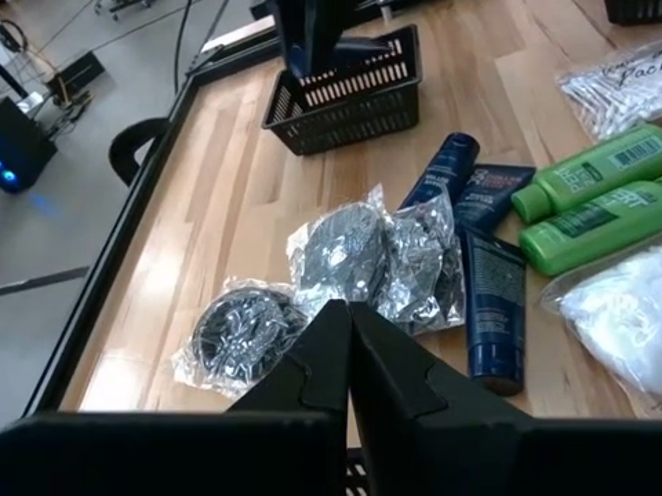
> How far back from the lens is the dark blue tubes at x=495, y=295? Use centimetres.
25.9 centimetres
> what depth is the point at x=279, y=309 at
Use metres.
0.323 metres
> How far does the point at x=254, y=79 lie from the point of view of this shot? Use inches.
25.8 inches
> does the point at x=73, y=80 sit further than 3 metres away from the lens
yep
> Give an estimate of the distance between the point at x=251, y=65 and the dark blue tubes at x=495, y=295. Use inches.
22.8 inches
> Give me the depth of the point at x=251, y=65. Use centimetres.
69.5 centimetres
